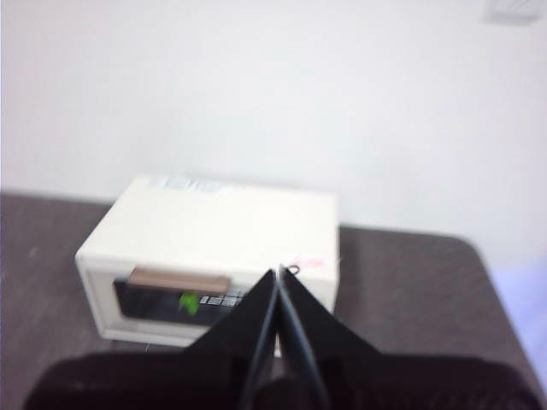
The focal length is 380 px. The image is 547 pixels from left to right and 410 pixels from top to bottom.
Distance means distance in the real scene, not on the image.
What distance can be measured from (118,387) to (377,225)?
0.919 metres

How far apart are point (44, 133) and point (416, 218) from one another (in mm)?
867

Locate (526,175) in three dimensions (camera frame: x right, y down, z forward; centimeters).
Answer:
(52.9, -6.1, 83.2)

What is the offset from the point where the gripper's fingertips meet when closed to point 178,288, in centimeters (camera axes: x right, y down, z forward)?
(-13.5, 8.6, 37.5)

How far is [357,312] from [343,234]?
230 mm

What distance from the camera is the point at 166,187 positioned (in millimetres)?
661

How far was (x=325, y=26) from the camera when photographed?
0.690 m

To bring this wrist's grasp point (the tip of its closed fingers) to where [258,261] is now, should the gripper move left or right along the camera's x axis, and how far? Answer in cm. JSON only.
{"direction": "left", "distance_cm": 3.0}

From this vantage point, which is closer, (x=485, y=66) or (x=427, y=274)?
(x=485, y=66)

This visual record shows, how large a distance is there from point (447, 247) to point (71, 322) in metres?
0.791

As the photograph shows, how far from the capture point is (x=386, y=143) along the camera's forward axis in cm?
80.5

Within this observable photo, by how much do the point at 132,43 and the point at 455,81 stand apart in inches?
24.08

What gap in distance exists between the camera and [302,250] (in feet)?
1.807

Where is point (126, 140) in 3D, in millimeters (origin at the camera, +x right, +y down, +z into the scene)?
(-338, -139, 848)

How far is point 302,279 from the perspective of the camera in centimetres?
51.0

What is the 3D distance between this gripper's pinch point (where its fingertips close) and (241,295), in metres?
0.433

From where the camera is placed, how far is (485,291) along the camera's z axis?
792 millimetres

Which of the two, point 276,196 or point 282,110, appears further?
point 282,110

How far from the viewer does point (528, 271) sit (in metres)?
0.987

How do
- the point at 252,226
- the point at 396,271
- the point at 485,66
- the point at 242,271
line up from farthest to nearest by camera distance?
the point at 396,271
the point at 485,66
the point at 252,226
the point at 242,271

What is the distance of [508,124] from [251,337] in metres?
0.847

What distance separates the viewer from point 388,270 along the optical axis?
2.693 feet

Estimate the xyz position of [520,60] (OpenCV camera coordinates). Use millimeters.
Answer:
(437, -263, 704)

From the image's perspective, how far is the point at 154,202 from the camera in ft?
2.041

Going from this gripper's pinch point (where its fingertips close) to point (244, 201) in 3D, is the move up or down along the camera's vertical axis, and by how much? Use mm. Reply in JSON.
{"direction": "up", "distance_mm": 30}

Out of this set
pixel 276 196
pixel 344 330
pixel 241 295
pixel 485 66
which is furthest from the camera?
pixel 485 66

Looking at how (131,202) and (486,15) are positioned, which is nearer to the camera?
(131,202)
